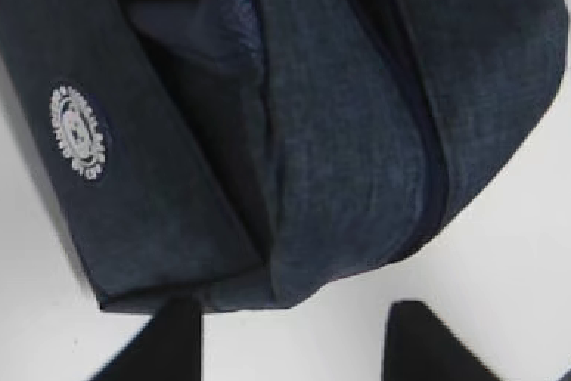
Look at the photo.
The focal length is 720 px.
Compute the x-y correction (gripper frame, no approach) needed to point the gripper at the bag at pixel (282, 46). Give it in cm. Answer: The in-plane displacement from the gripper axis to the bag at pixel (282, 46) amounts to 0.3 cm left and 3.7 cm up.
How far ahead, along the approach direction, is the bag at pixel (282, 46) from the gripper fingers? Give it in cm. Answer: Along the tool axis, the bag at pixel (282, 46) sits beyond the tool tip by 7.0 cm.
